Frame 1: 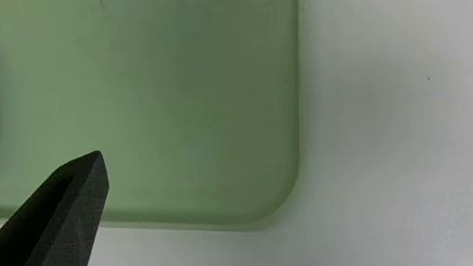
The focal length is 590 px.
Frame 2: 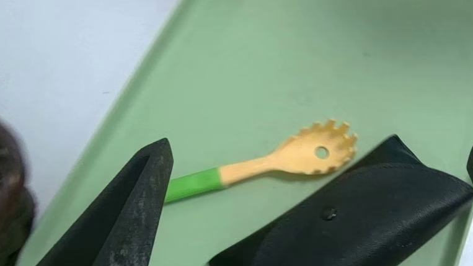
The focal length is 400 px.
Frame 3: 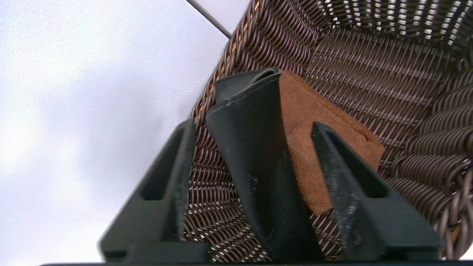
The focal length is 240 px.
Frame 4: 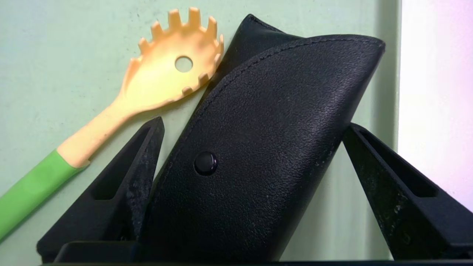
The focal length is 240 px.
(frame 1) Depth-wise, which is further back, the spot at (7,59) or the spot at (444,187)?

The spot at (7,59) is more distant.

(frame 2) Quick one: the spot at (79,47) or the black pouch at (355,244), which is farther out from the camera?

It's the spot at (79,47).

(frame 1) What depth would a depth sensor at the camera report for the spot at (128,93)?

I'd say 12.3 inches.

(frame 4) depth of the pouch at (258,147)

3.6 inches or so.

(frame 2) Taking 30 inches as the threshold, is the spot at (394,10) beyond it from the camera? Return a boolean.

False

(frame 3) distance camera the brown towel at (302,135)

Close to 7.3 inches.

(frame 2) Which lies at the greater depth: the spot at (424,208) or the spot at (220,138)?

The spot at (220,138) is further away.

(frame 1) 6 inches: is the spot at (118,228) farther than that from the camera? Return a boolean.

True

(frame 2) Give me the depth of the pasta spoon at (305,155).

The pasta spoon at (305,155) sits about 11.1 inches away.

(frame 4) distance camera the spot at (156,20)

It's roughly 5.4 inches from the lens.

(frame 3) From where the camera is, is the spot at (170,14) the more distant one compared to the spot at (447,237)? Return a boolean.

True

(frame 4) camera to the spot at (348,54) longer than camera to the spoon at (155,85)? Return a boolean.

False

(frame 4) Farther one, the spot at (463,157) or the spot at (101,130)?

My answer is the spot at (463,157).

